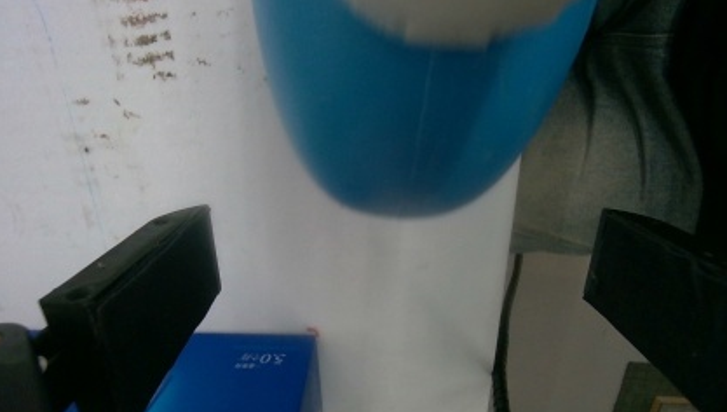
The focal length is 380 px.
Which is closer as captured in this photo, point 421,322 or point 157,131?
point 157,131

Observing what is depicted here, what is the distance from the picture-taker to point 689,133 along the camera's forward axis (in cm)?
32.9

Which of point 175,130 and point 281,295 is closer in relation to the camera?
point 175,130

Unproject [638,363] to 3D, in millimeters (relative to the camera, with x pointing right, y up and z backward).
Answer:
(807, -463, -1100)

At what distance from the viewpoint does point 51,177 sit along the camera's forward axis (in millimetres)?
261

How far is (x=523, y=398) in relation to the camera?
1141 millimetres

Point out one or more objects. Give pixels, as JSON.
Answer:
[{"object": "bottle", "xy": [412, 109]}]

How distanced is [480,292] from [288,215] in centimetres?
15.4

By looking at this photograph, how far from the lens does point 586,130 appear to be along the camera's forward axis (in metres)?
0.37

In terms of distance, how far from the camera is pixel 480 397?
318 mm

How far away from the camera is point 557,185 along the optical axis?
371 millimetres

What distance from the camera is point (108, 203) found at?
267 millimetres

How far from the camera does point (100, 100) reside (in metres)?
0.24

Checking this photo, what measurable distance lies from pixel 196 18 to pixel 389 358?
27.8 centimetres

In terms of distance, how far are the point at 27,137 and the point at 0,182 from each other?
0.04 meters

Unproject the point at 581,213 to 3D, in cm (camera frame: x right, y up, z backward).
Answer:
(21.5, -0.8, -37.2)

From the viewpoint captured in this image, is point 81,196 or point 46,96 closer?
point 46,96

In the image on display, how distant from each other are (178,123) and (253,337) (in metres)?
0.17
